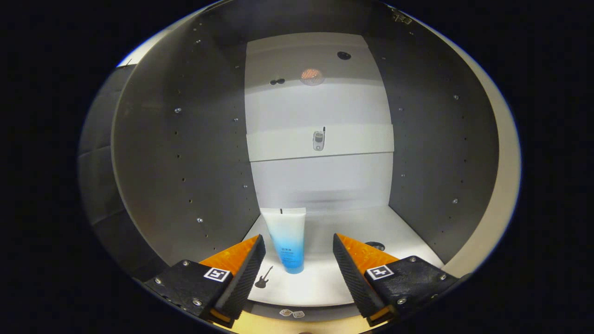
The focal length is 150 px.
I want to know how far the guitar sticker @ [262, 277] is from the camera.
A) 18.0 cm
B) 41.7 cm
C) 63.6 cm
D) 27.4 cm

A

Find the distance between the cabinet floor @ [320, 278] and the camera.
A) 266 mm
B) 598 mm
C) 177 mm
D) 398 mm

C

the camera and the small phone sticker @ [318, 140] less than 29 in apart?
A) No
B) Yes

B

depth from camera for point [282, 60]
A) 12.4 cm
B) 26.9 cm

B

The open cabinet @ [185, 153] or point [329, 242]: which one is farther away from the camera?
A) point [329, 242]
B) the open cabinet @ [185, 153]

A

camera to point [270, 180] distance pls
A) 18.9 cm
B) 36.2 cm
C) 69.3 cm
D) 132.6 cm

B

